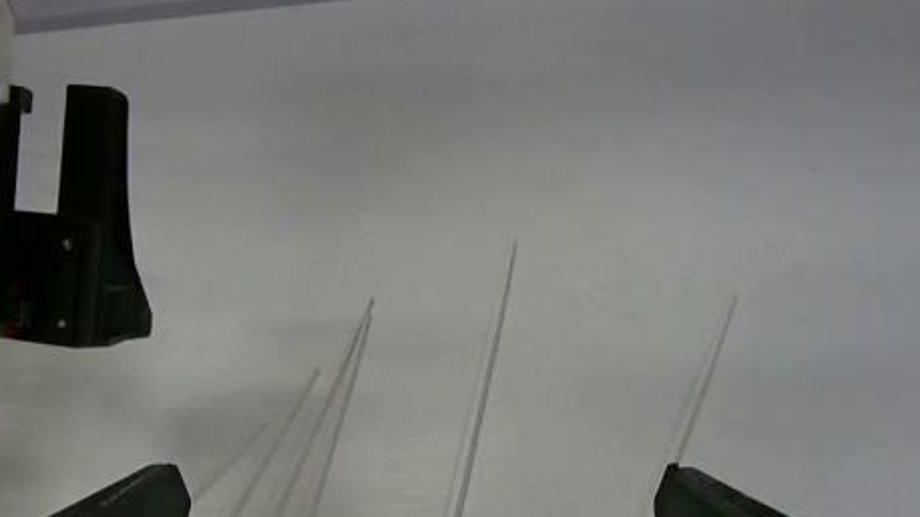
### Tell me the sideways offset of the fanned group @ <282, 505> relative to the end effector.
With respect to the gripper tips, the lateral displacement of the fanned group @ <282, 505> is 7.3 cm left.

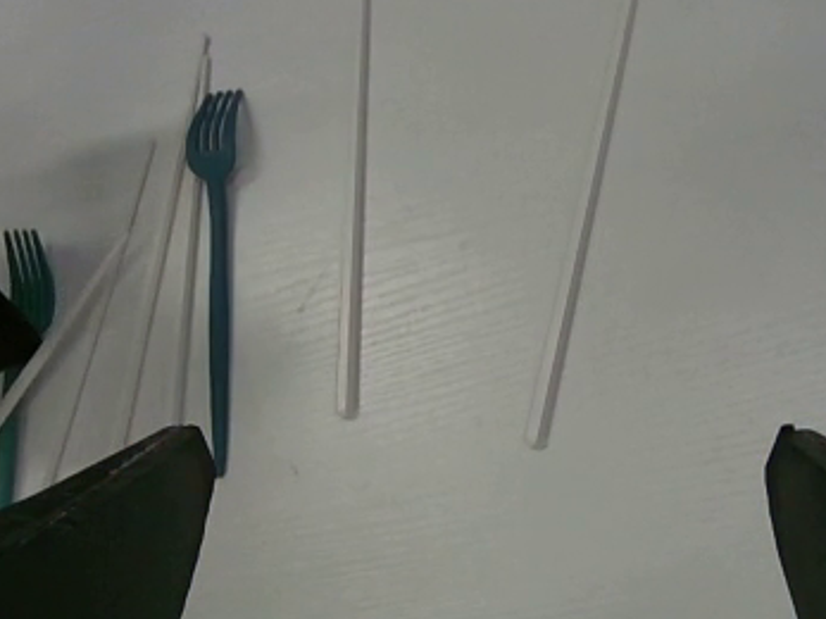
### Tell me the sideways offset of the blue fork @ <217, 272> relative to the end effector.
With respect to the gripper tips, the lateral displacement of the blue fork @ <217, 272> is 11.7 cm left.

